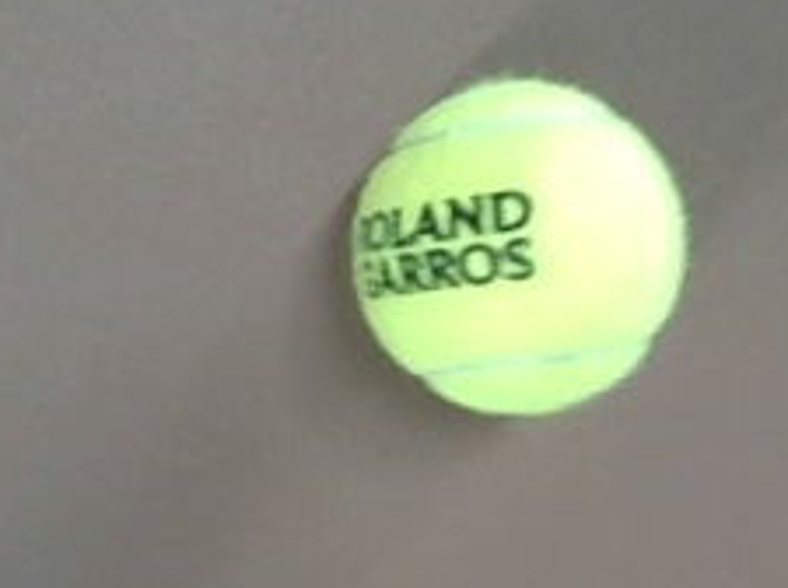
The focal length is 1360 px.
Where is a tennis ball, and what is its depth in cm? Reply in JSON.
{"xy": [516, 232], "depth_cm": 27.7}
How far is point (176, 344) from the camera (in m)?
0.312
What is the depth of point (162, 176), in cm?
30.0
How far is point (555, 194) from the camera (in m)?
0.276
